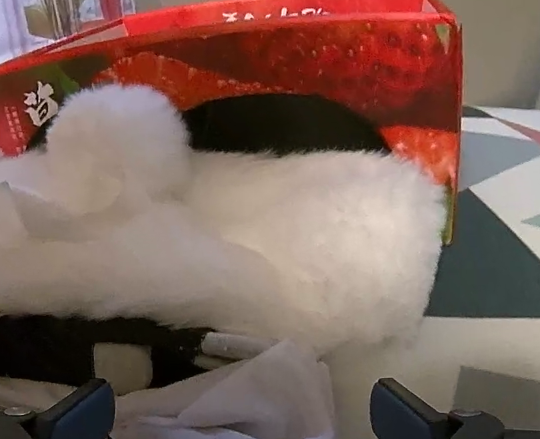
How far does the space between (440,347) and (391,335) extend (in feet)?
0.10

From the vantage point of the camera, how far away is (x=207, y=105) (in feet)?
0.85

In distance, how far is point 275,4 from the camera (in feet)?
1.42

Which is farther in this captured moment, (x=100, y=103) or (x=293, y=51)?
(x=293, y=51)

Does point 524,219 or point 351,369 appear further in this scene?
point 524,219

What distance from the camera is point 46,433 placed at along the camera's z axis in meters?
0.09

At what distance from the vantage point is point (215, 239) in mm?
193

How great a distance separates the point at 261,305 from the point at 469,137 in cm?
32.0

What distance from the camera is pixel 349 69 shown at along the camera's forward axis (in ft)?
0.77

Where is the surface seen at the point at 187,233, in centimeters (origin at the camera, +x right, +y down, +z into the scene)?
(-3.2, 0.5, 19.1)

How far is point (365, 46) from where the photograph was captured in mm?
226

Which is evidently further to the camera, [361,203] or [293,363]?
[361,203]

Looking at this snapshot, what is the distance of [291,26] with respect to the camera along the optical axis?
23.0 centimetres

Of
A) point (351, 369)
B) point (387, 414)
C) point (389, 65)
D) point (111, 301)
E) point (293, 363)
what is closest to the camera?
point (387, 414)

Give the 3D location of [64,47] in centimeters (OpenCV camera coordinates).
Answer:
(-17.2, -15.0, 38.2)

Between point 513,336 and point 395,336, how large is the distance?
5.9cm

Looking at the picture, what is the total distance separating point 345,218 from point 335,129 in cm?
7.3

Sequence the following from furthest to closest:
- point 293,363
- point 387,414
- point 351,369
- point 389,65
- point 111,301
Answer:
point 389,65
point 351,369
point 111,301
point 293,363
point 387,414

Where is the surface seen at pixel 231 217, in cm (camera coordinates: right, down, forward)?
(-1.6, -0.1, 20.5)

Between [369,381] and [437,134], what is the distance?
0.415ft

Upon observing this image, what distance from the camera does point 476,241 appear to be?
27.3cm

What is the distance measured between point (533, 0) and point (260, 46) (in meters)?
0.38

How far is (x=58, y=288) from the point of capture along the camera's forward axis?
0.587 ft
